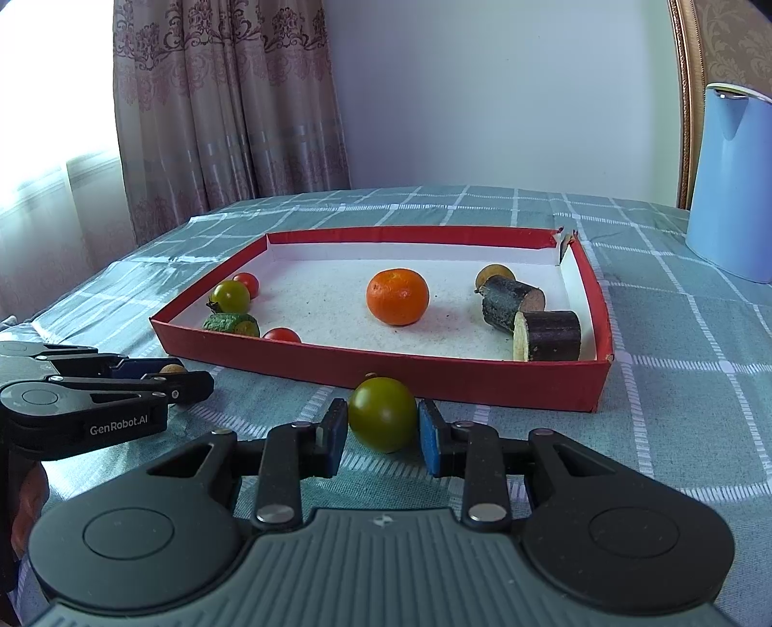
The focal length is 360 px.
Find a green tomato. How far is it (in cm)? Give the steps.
Position in the image: (383, 414)
Edge pixels: (382, 377), (382, 453)
Span in pixels = 453 - 377 = 76 px
True span ≈ 3.1 cm
Depth = focal length * true span / span in pixels = 360 * 3.1 / 76 = 14.7 cm
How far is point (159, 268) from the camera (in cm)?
45.4
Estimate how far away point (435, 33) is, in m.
0.907
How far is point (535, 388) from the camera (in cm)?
16.5
